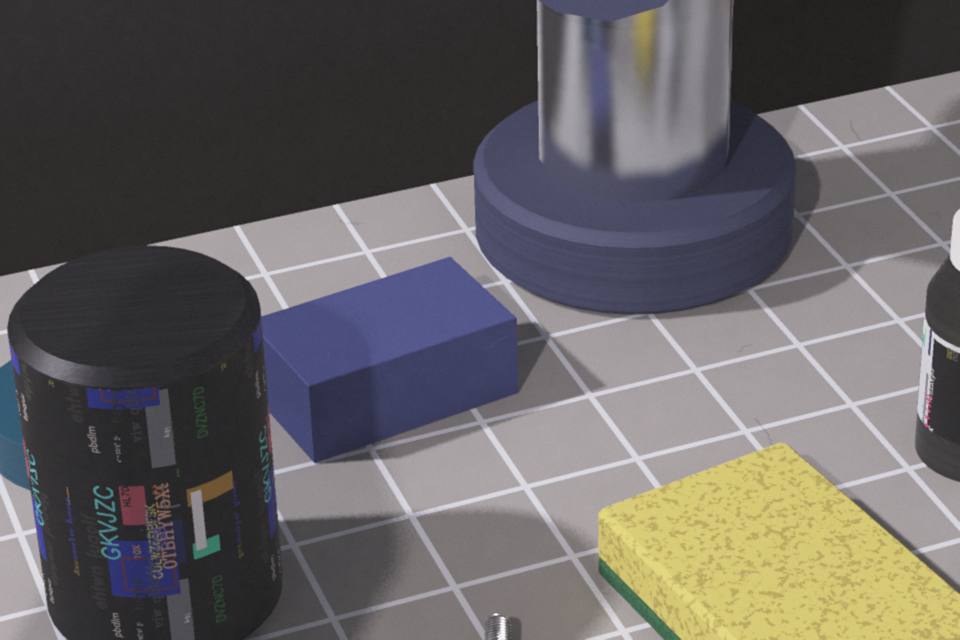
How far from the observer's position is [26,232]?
1118 millimetres

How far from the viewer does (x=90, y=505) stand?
2.555 feet

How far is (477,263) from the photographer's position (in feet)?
3.295

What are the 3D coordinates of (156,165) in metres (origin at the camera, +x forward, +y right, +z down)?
(1.125, -0.136, -0.065)

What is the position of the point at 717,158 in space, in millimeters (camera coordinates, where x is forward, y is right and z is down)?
(980, 87, -59)

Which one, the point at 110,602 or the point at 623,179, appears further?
the point at 623,179

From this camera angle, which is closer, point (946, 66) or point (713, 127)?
point (713, 127)

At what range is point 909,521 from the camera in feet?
2.840

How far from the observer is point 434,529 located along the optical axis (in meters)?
0.868

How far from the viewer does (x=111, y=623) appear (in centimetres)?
80.2

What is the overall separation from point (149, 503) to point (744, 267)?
28.4 cm

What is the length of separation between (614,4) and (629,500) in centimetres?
18.0

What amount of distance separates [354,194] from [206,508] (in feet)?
1.314

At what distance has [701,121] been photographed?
0.961 metres

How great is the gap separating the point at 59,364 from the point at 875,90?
46.5 cm

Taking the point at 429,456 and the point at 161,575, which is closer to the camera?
the point at 161,575

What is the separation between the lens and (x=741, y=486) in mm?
841

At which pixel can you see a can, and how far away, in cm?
[148,446], 76.5 cm
